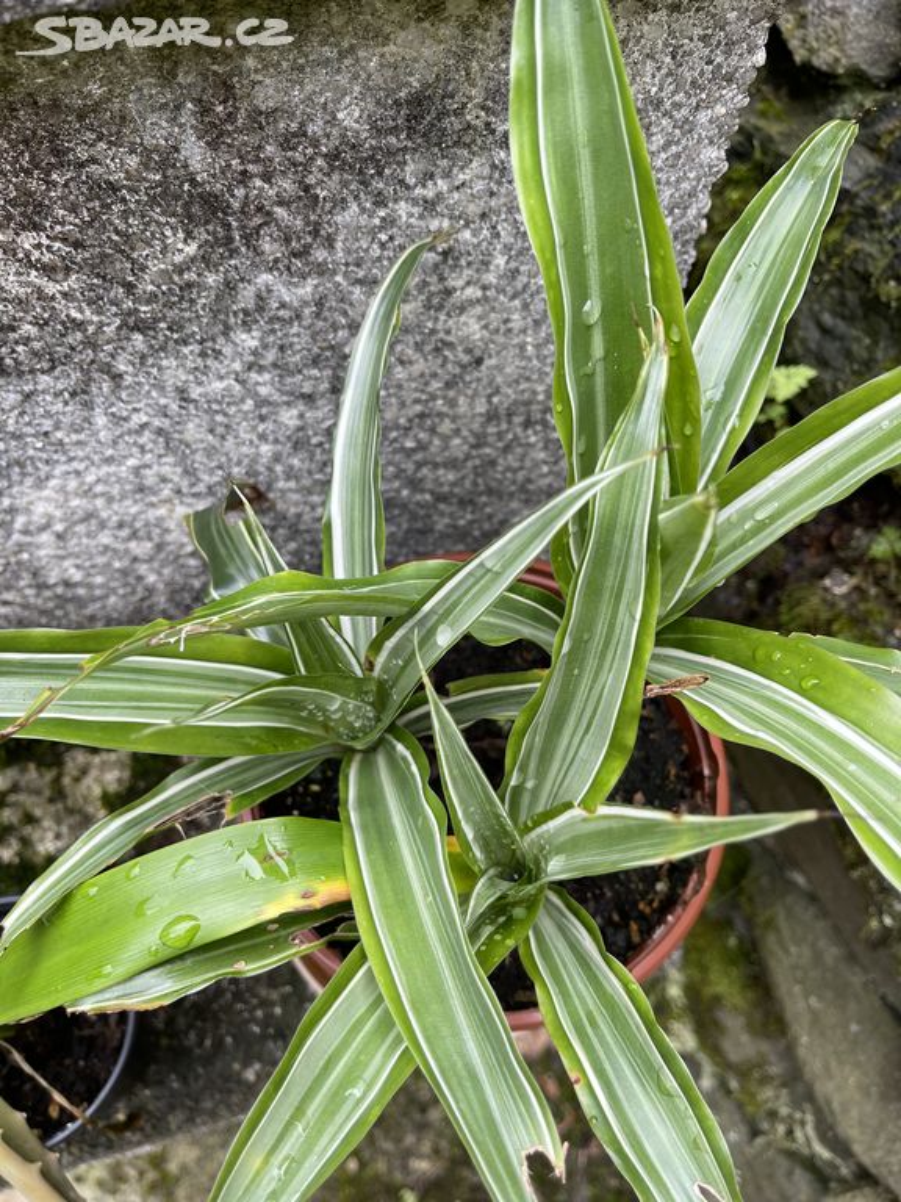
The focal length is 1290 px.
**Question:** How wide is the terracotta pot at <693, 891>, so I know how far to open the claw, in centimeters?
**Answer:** Somewhere near 13.2 centimeters.

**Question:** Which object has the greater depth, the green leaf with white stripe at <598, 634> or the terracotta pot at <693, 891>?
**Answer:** the terracotta pot

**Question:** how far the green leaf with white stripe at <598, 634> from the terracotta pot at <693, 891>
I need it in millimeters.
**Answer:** Estimated: 125 millimeters.

